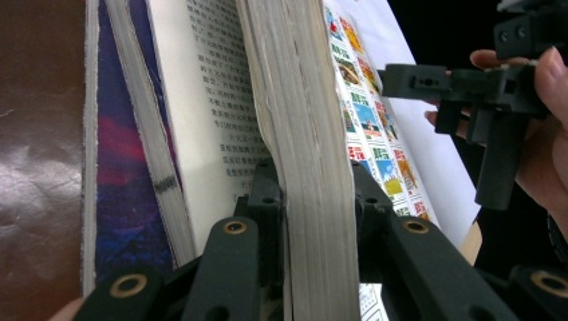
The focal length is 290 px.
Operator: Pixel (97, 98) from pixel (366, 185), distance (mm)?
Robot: 93
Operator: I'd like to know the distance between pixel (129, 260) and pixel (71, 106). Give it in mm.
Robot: 57
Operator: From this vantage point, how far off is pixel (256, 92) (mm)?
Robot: 93
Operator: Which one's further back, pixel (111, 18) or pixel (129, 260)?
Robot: pixel (111, 18)
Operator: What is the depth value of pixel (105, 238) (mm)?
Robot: 84
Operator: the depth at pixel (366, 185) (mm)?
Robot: 90
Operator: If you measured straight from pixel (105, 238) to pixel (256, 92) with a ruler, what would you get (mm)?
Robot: 63
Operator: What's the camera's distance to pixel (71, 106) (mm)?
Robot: 99
